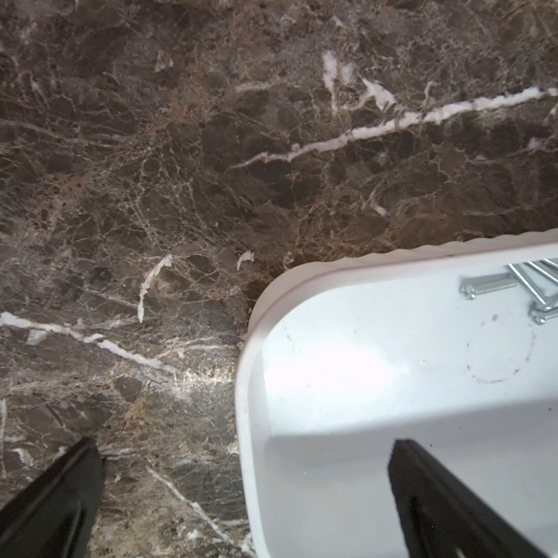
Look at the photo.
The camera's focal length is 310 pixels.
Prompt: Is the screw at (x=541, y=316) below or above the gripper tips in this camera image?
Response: The screw at (x=541, y=316) appears above the gripper tips in the camera image.

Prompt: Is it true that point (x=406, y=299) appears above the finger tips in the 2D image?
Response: Yes.

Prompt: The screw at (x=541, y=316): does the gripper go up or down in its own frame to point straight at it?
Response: The gripper should go down.

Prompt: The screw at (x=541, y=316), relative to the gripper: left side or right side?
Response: Right, as far as I can tell.

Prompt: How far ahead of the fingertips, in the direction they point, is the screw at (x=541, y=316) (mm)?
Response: Approximately 106mm.

